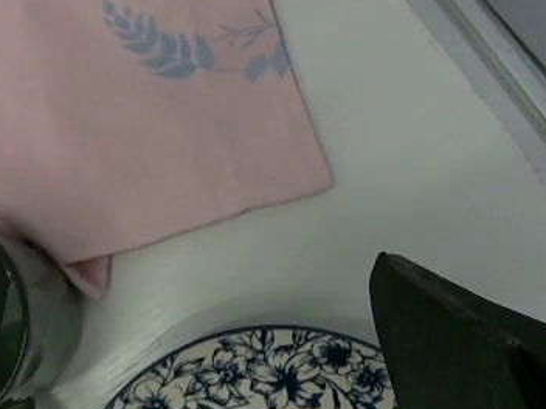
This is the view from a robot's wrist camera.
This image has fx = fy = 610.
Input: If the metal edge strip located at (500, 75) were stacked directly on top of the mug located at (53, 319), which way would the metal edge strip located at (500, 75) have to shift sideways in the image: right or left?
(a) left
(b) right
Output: (a)
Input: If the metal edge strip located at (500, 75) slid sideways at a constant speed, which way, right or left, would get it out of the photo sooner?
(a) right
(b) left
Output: (a)
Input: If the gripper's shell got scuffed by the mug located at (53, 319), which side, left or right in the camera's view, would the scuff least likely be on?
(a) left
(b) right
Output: (b)
